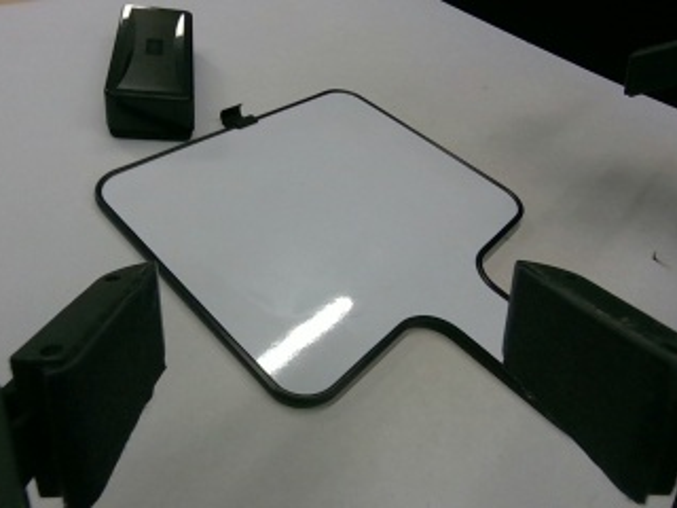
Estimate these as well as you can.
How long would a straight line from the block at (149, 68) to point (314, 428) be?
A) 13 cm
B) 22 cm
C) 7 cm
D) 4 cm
B
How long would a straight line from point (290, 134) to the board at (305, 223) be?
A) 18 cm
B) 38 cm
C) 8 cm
C
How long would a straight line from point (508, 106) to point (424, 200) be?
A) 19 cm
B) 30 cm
A
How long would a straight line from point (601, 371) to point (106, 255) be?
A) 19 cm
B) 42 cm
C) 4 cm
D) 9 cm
A
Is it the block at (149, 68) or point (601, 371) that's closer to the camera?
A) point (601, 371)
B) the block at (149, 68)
A
